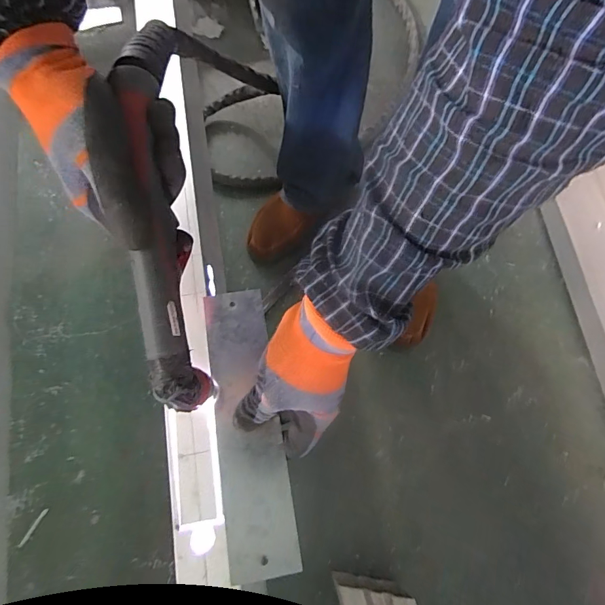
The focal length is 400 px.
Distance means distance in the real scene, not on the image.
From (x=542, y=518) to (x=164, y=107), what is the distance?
2.459 ft

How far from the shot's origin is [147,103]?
300mm

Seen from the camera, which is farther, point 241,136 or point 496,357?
point 241,136

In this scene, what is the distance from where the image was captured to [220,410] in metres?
0.361

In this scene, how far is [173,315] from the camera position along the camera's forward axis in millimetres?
291

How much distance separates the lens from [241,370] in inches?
14.90

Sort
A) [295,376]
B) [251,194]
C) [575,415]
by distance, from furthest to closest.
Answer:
[251,194] > [575,415] > [295,376]

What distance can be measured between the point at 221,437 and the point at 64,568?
0.451 meters

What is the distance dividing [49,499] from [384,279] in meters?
0.684

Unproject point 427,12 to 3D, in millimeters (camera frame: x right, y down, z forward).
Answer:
(368, -852, 1170)

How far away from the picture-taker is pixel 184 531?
33.1 cm

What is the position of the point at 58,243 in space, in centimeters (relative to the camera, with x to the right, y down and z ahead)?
(-48.8, -11.7, 79.8)

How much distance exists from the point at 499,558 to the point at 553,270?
0.510 m

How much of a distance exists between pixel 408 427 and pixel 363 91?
0.542 meters

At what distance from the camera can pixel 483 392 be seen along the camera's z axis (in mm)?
692

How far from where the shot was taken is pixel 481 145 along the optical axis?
7.73 inches

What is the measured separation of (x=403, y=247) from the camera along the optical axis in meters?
0.238

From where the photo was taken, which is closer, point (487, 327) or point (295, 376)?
point (295, 376)

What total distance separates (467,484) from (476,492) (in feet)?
0.059

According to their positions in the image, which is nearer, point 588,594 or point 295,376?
point 295,376

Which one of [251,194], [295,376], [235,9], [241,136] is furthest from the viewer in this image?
[235,9]

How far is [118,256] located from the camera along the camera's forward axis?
0.799 m

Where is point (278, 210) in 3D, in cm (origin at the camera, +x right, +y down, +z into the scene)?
(-4.6, -17.6, 76.5)
